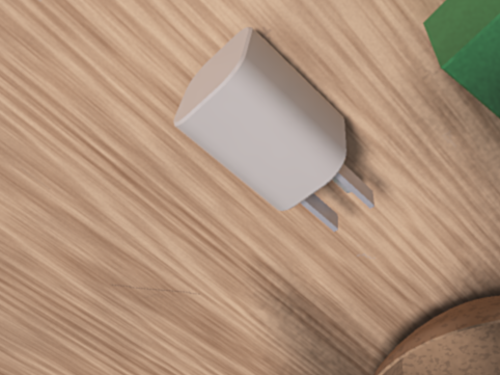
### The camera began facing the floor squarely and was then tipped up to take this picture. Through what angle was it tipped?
39 deg.

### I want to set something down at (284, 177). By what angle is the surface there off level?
0 deg.

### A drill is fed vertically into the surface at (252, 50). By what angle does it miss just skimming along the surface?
0 deg.

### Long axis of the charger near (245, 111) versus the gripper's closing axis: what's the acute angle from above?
47 deg.

